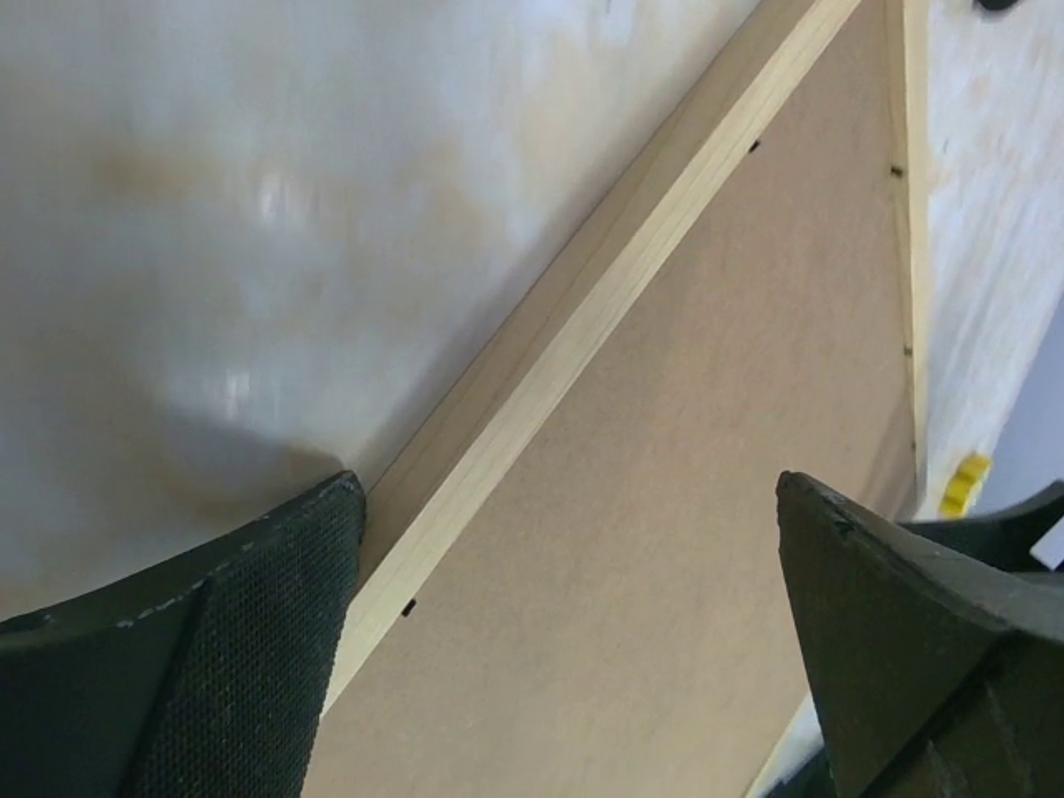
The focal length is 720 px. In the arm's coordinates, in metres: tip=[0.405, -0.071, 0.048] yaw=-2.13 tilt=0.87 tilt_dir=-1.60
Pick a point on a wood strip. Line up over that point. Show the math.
Wood strip: pixel (474, 436)
Spot straight below the gripper: (502, 456)
Offset right in the image: about -0.008 m
Offset up in the image: about 0.008 m
Image right, in the arm's axes = (cos(yaw), sin(yaw)) = (cos(-2.13), sin(-2.13)) = (-0.531, -0.848)
Image up, in the arm's axes = (-sin(yaw), cos(yaw)) = (0.848, -0.531)
Move = offset right * image right + offset up * image up = -0.008 * (-0.531, -0.848) + 0.008 * (0.848, -0.531) = (0.011, 0.003) m
Goal = tip + move = (0.405, -0.071) + (0.011, 0.003) = (0.416, -0.068) m
Length of the move = sqrt(0.011^2 + 0.003^2) = 0.011 m
Already lined up (within 0.02 m)? 0.011 < 0.02, so yes
